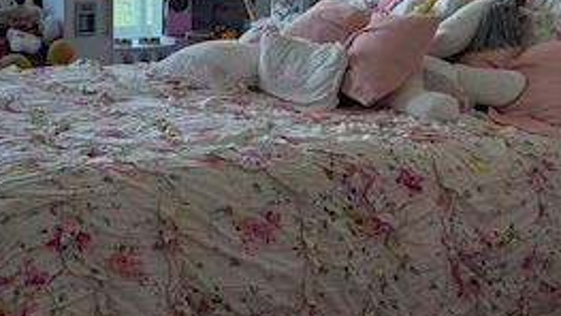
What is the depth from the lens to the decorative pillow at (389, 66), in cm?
234.4
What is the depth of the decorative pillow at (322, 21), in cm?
269.9
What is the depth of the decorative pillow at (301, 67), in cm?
244.9
